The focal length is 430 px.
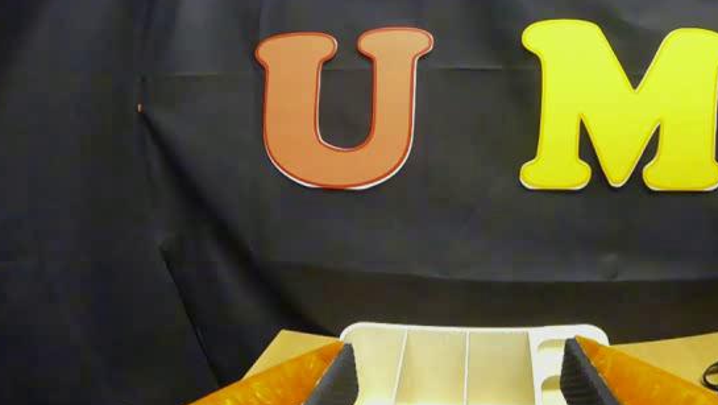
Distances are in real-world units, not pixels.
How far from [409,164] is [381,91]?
13.2 centimetres

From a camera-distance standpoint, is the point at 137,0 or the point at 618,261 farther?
the point at 137,0

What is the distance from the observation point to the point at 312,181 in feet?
2.22

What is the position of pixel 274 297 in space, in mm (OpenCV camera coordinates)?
(-173, 210, 794)

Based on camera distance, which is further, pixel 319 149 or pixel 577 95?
pixel 319 149

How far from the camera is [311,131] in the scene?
0.66m

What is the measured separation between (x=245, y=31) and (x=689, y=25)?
2.397 feet

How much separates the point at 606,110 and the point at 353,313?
0.56m

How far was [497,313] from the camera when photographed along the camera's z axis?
24.93 inches

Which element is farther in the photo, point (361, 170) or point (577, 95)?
point (361, 170)

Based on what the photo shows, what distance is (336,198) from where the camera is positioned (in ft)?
2.20

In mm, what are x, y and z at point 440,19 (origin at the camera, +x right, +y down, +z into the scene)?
(110, -311, 559)

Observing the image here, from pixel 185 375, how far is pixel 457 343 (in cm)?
71.5

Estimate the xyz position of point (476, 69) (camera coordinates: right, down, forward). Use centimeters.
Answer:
(16.4, -22.1, 55.9)

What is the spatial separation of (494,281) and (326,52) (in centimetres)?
49.3

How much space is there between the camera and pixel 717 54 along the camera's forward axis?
0.41m

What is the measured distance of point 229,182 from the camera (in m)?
0.73

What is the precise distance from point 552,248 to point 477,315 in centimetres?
18.0

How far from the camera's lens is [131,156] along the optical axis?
75.6 centimetres

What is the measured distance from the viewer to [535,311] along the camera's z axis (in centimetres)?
61.3

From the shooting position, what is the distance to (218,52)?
2.248 feet
